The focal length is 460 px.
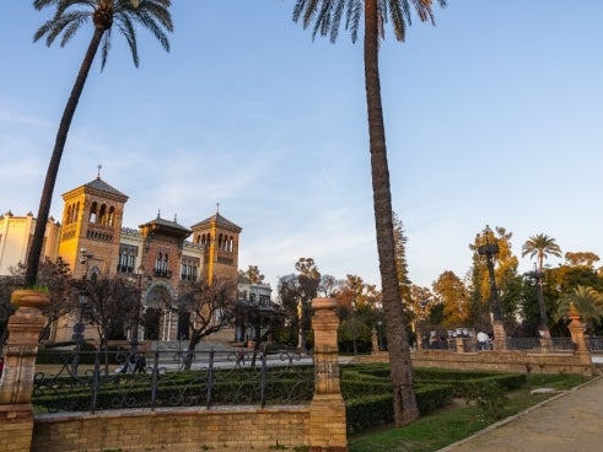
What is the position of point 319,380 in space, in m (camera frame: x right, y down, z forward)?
(0.30, 2.54, 7.70)

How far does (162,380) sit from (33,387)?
7.73m

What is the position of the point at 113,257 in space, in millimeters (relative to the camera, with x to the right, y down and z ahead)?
(-19357, 3221, 47338)

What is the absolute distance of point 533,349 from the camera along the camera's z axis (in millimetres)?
28752

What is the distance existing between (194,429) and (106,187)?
45360 millimetres

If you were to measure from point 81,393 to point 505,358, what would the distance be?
19.4m

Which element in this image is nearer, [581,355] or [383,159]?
[383,159]

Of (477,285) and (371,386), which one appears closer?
(371,386)

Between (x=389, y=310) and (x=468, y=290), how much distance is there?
4867cm

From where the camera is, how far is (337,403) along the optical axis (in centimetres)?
755

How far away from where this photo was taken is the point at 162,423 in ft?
25.6

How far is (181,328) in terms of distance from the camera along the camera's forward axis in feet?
163

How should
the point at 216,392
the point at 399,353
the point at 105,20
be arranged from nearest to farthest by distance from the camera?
the point at 399,353 → the point at 216,392 → the point at 105,20

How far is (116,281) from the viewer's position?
2939 centimetres

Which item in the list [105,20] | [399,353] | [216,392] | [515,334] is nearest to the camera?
[399,353]

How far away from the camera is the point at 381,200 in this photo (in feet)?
39.1

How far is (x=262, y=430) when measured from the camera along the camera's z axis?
790 cm

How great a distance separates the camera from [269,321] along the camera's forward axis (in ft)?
140

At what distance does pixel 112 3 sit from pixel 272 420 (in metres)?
17.3

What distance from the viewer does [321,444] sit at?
7327mm

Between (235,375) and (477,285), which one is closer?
(235,375)

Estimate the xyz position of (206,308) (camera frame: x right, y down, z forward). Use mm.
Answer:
(-8986, 7854, 43869)

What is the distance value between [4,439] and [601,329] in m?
59.8
